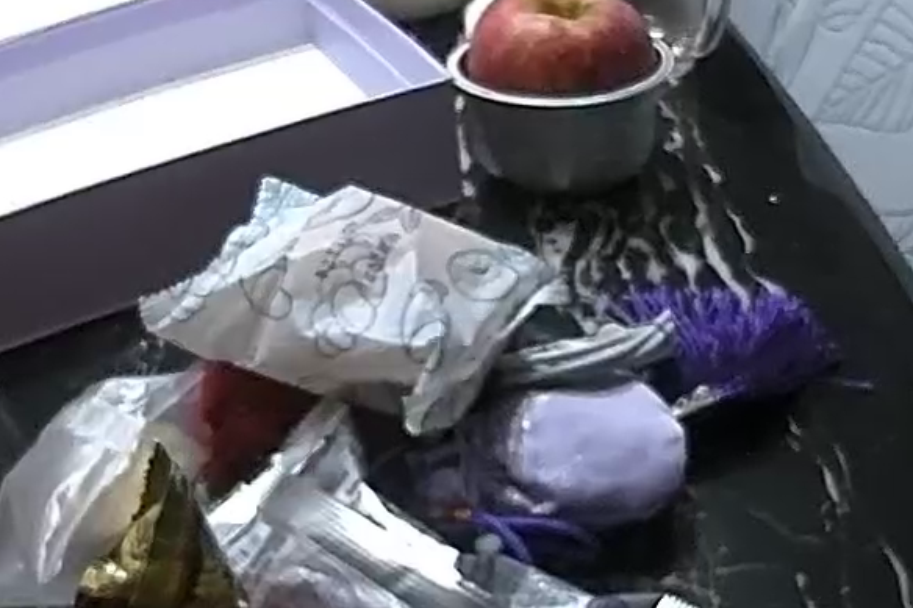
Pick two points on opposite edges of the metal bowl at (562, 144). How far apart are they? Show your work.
Actual size ~ 8.1 cm
Opposite edges: (463, 122), (658, 112)
Size in the image = sqrt((658 - 463)**2 + (122 - 112)**2) = 195 px
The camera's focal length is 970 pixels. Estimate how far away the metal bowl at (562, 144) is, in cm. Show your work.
Distance from the camera = focal length * actual size / size in the image = 970 * 8.1 / 195 = 40.3 cm
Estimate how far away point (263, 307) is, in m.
0.25
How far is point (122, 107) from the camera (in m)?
0.54
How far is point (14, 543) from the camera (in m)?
0.25
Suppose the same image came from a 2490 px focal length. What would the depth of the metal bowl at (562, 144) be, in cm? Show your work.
Distance from the camera = focal length * actual size / size in the image = 2490 * 8.1 / 195 = 103.4 cm
